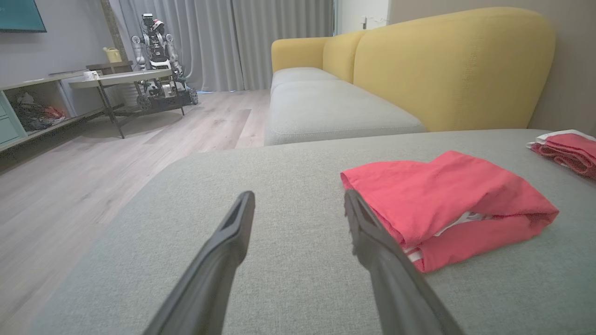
Prompt: The spot at pixel [164, 82] — depth? Answer in a sentence.
Response: The estimated depth of the spot at pixel [164, 82] from the camera is 258 cm.

Prompt: Now find how far the spot at pixel [403, 50] is from the spot at pixel [106, 183]. Answer in a sentence.
Response: The distance from the spot at pixel [106, 183] to the spot at pixel [403, 50] is 164 cm.

Prompt: How far is the spot at pixel [529, 74] from where the picture was taken? Answer in a sentence.
Response: Measured from the camera, the spot at pixel [529, 74] is 65 cm away.

Prompt: Is it the spot at pixel [237, 145] or the spot at pixel [403, 50] that's farther from the camera? Answer in a sentence.
Response: Of the pair the spot at pixel [237, 145] and the spot at pixel [403, 50], the one farther out is the spot at pixel [237, 145].

